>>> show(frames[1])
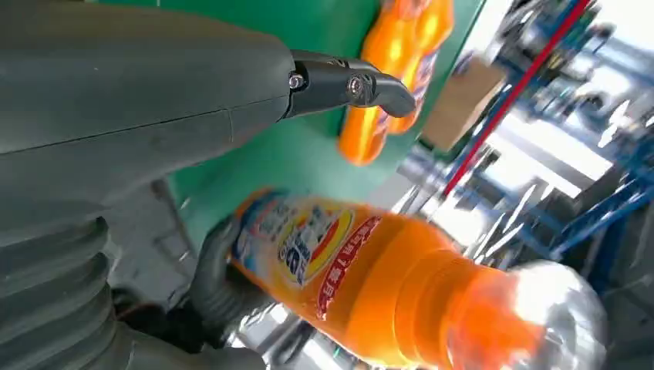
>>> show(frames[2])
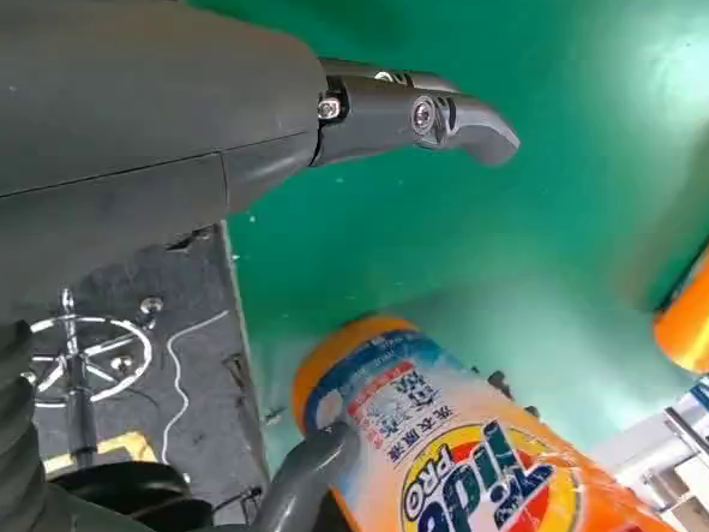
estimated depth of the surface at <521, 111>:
23.0 cm
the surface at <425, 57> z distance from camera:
18.9 cm
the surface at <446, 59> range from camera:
19.4 cm
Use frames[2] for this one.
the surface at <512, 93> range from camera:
22.0 cm
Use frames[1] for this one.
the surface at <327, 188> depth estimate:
75.2 cm
